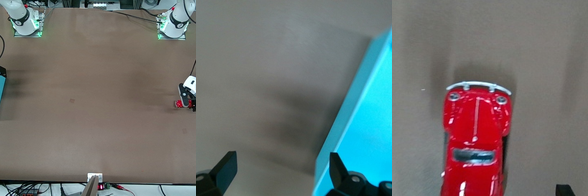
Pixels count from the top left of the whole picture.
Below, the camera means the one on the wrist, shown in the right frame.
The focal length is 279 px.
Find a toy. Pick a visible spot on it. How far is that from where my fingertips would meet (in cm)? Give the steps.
Where the fingertips would meet: at (475, 191), depth ≈ 16.4 cm
Toy: at (473, 155), depth ≈ 17.7 cm
Forward = object depth - fingertip depth = 17.7 - 16.4 = 1.3 cm
Right of the fingertips ≈ -0.2 cm
Down from the fingertips ≈ -1.8 cm
Distance = sqrt(forward^2 + right^2 + down^2) = sqrt(1.3^2 + (-0.2)^2 + (-1.8)^2) = 2.2 cm
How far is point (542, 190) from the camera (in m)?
0.22
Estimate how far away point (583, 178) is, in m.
0.22
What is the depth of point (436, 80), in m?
0.20
